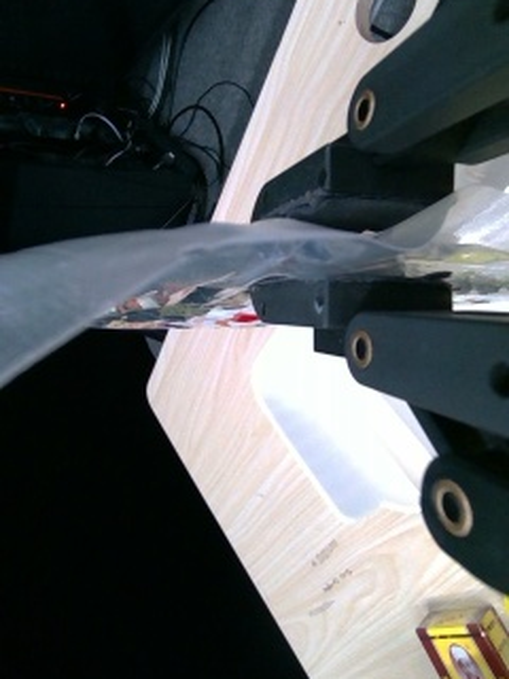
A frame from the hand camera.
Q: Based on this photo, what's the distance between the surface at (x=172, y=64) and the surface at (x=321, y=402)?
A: 161 centimeters.
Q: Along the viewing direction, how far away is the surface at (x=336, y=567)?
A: 45 centimeters.
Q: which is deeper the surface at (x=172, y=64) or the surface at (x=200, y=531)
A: The surface at (x=172, y=64).
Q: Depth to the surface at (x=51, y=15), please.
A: 121 centimeters.
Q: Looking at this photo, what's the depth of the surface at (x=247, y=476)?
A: 53 centimeters.
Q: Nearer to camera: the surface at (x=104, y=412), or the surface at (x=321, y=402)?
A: The surface at (x=321, y=402).
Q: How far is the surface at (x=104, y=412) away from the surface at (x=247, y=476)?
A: 86 centimeters.
